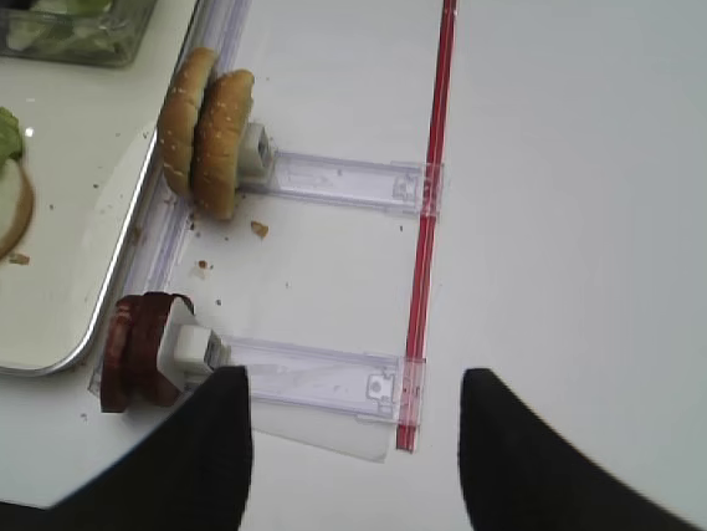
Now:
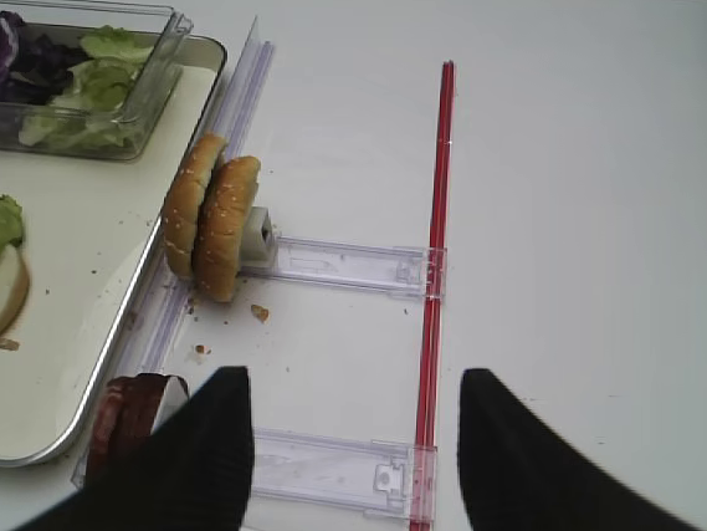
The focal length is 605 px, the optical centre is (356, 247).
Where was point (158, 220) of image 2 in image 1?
[154, 135]
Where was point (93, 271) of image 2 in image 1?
[95, 185]
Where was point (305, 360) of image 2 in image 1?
[303, 275]
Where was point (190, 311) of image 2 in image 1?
[192, 227]
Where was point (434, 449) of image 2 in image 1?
[422, 361]
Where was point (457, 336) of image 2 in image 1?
[450, 253]
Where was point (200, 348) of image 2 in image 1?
[203, 264]
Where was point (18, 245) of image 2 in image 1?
[18, 159]
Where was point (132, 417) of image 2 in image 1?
[140, 336]
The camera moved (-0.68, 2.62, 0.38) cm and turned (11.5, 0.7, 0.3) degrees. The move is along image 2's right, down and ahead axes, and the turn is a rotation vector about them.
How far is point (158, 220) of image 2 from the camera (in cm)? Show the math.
In image 1: (154, 135)
Lens distortion: small
Corrected for the turn = (154, 135) rotated by (-11.5, -0.7, -0.3) degrees = (149, 259)
Shift in y = 259 − 220 = 39 px
Pixels from centre = 259 − 247 = 12 px
Depth = (focal length × move down − pixels from centre × move ahead) ÷ shift = (605 × 2.62 − 12 × 0.38) ÷ 39 = (1585.1 − 4.56) ÷ 39 = 1580.54 ÷ 39 = 40.5 cm
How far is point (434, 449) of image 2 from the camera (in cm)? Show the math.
In image 1: (422, 361)
Lens distortion: small
Corrected for the turn = (422, 361) rotated by (-11.5, -0.7, -0.3) degrees = (419, 493)
Shift in y = 493 − 449 = 44 px
Pixels from centre = 493 − 247 = 246 px
Depth = (focal length × move down − pixels from centre × move ahead) ÷ shift = (605 × 2.62 − 246 × 0.38) ÷ 44 = (1585.1 − 93.48) ÷ 44 = 1491.62 ÷ 44 = 33.9 cm
